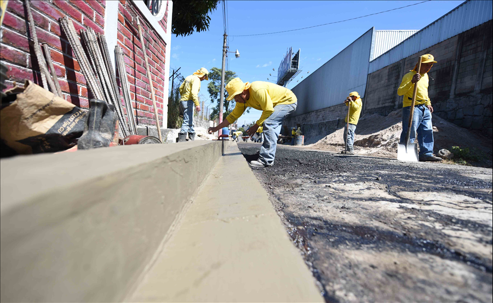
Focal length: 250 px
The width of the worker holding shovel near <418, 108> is 0.46 meters.
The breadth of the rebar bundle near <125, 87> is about 0.08 meters.
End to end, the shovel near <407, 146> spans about 1.60 meters.
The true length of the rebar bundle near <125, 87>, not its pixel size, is 1.03 meters.
